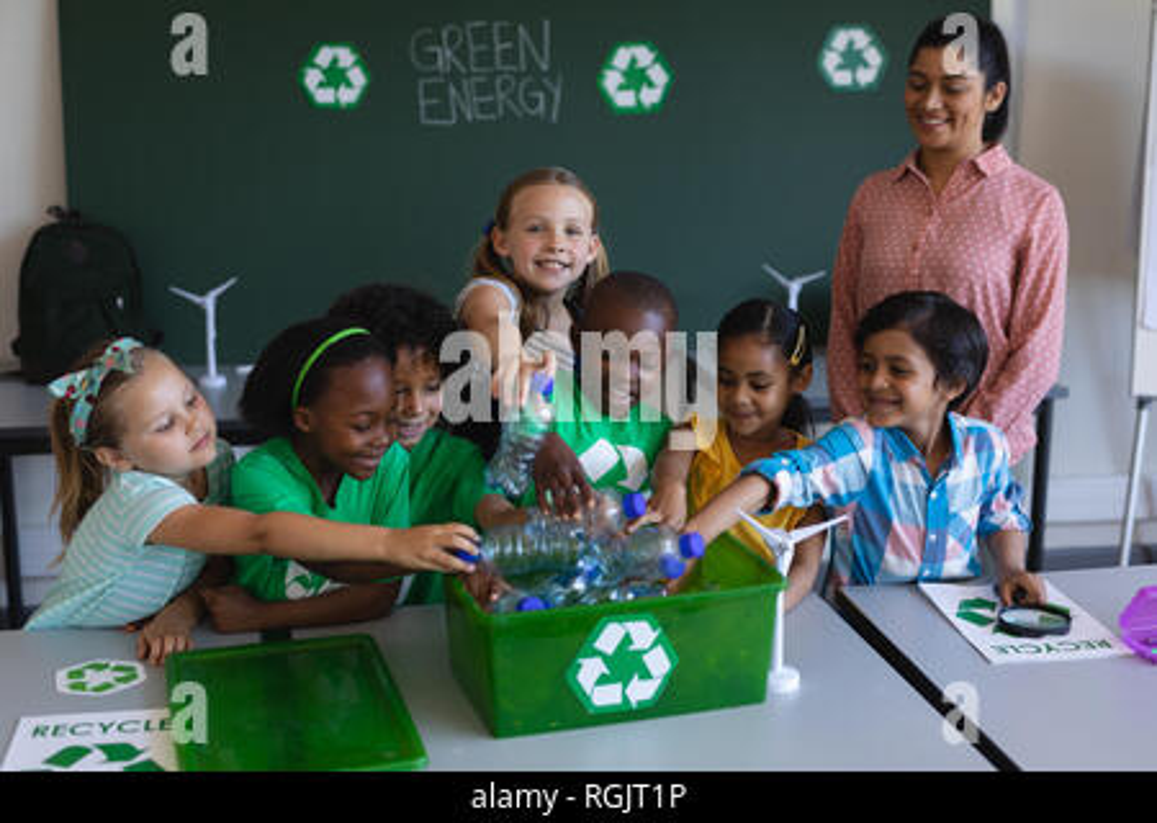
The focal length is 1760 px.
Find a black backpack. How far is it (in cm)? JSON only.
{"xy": [75, 294], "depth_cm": 401.2}
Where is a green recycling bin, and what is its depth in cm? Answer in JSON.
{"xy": [620, 651], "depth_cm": 206.1}
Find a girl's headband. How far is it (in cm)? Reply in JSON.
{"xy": [93, 381], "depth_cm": 235.1}
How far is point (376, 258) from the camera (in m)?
4.300
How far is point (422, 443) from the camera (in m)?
2.627
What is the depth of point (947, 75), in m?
3.023
